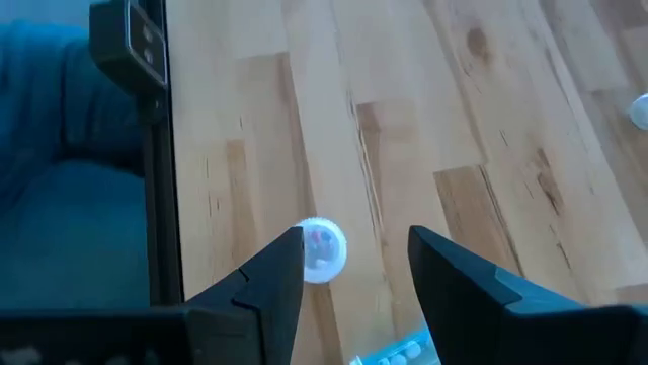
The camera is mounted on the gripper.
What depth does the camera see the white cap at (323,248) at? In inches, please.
Close to 8.6 in.

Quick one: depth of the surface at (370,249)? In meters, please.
Estimated at 0.223 m.

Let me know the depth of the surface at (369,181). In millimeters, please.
235 mm or so.

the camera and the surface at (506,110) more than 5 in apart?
Yes

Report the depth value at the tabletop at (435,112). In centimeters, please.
I'd say 25.1 cm.

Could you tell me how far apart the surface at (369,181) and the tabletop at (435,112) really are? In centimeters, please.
Somewhere around 7.7 cm.

